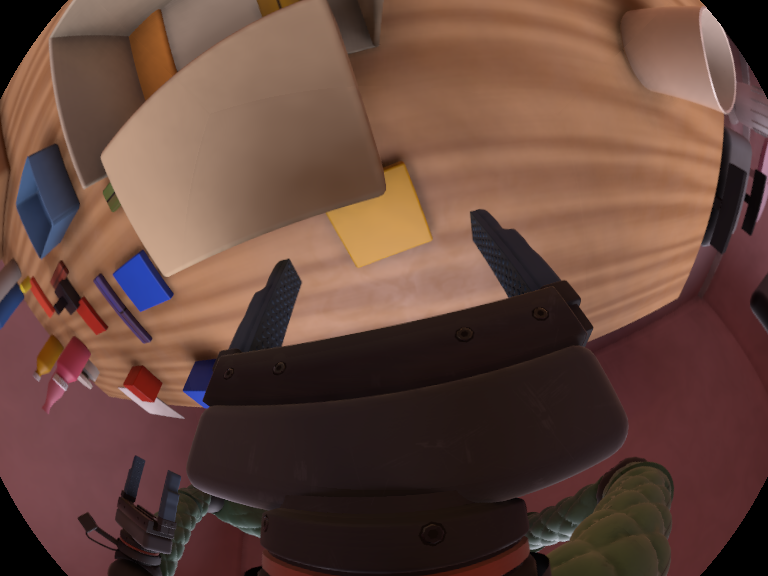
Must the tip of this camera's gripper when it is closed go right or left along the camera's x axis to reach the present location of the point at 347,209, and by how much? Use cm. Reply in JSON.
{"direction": "left", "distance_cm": 2.3}

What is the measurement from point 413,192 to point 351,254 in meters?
0.07

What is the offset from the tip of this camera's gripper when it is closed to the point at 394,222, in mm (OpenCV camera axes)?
(10, -23, 32)

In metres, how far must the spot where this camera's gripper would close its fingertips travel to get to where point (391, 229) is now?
0.04

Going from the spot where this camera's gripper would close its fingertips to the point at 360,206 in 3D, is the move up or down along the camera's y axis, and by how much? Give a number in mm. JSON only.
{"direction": "up", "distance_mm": 33}

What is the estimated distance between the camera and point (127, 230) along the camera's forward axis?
0.17 metres

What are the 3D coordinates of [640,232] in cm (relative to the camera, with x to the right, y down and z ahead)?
(30.9, -6.7, 19.5)

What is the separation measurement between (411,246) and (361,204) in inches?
1.99

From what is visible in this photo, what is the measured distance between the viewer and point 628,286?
0.812 feet

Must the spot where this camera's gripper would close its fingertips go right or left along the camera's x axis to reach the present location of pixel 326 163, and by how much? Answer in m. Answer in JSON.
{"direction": "left", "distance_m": 0.019}

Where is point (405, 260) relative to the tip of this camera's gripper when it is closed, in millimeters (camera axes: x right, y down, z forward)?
(20, 1, 64)

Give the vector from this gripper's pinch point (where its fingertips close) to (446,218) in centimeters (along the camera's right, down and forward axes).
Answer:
(5.1, -3.0, 4.1)

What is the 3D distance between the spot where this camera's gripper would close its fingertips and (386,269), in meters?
0.07

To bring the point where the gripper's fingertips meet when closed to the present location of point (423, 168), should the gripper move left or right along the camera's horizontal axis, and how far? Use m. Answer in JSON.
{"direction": "right", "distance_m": 0.030}

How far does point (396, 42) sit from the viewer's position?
0.11 meters

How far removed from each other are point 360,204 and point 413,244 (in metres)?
0.05

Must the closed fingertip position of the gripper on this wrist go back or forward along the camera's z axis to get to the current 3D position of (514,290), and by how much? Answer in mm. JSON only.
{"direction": "back", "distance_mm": 55}

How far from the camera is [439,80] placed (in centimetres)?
12.7

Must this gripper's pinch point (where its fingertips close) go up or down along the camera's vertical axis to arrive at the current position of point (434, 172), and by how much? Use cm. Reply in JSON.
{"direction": "up", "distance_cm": 5.8}

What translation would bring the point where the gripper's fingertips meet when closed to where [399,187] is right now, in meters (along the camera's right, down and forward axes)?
(0.013, -0.044, 0.015)
